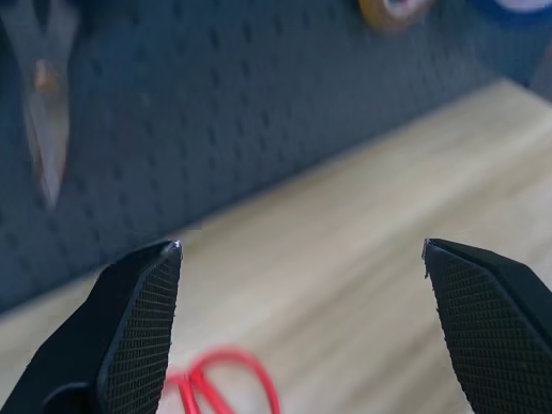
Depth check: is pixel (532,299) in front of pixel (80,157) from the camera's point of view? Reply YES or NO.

YES

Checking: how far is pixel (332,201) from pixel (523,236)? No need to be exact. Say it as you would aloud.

eighteen centimetres

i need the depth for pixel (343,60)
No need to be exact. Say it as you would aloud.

thirty-four centimetres

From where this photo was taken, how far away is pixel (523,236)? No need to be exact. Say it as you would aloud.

thirty-nine centimetres

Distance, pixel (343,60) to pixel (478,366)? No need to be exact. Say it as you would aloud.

thirty centimetres

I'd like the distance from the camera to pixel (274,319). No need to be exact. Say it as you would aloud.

thirty-one centimetres

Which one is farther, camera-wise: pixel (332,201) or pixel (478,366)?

pixel (332,201)

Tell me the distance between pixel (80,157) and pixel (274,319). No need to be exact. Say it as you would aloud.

seventeen centimetres

